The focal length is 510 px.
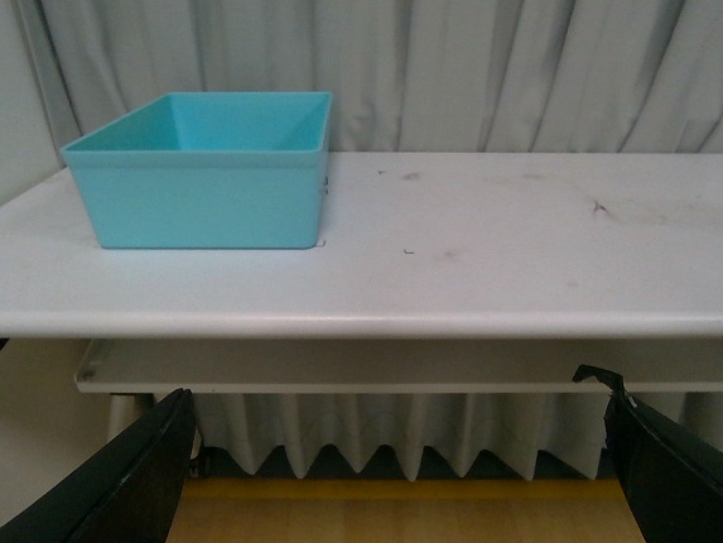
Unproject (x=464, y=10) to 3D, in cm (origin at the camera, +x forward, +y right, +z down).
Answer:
(67.2, 13.5, -34.2)

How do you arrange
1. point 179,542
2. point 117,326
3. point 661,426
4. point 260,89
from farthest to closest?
point 179,542, point 260,89, point 117,326, point 661,426

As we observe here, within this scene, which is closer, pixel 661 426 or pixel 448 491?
pixel 661 426

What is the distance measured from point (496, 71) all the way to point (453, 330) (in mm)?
466

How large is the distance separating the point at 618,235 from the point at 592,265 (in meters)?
0.088

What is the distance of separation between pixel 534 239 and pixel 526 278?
0.284ft

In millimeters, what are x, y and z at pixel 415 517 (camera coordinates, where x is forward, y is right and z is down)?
(914, 100, 452)

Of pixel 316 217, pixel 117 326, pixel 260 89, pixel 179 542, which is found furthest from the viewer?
pixel 179 542

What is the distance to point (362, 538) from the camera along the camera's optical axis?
35.09 inches

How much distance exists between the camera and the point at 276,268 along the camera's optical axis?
0.478 m

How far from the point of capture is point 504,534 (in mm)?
900

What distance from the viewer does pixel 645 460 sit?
88 mm

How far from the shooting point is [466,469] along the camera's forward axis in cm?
95.0

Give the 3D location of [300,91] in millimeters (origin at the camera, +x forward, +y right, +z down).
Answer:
(728, -87, -258)

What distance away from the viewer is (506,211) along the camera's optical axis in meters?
0.608

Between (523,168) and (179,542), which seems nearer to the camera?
(523,168)

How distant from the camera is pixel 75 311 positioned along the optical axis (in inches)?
16.23

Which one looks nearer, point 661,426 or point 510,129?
point 661,426

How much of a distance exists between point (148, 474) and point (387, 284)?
15.20 inches

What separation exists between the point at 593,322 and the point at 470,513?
0.641 meters

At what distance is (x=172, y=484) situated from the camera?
3.46 inches

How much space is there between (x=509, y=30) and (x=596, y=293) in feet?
1.381

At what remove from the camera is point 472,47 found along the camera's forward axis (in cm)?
69.4
